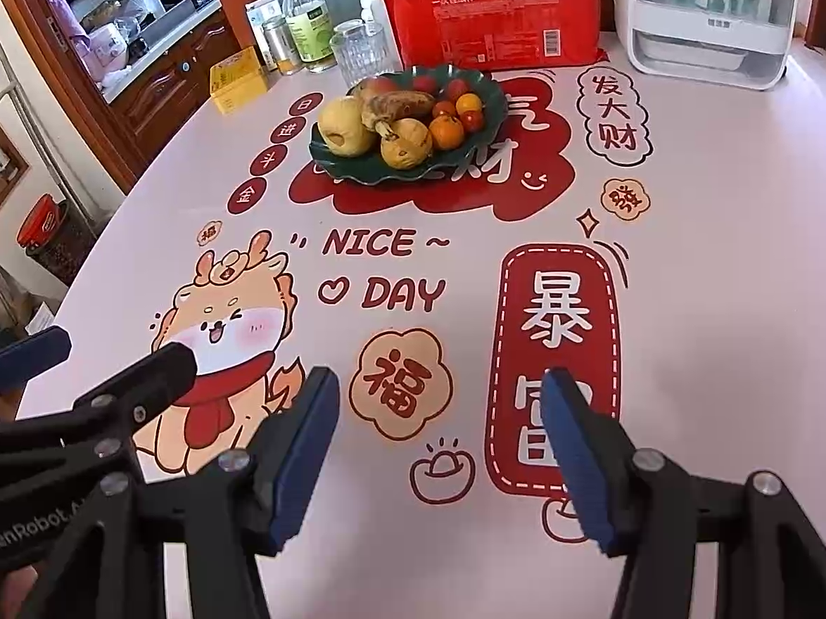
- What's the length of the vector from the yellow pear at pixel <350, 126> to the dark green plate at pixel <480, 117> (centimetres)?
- 14.2 centimetres
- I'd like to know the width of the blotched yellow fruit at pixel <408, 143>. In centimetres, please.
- 5.4 centimetres
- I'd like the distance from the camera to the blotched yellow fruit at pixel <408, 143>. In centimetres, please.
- 41.8 centimetres
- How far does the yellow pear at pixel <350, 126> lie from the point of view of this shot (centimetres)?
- 43.7 centimetres
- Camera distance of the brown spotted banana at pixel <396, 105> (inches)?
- 17.0 inches
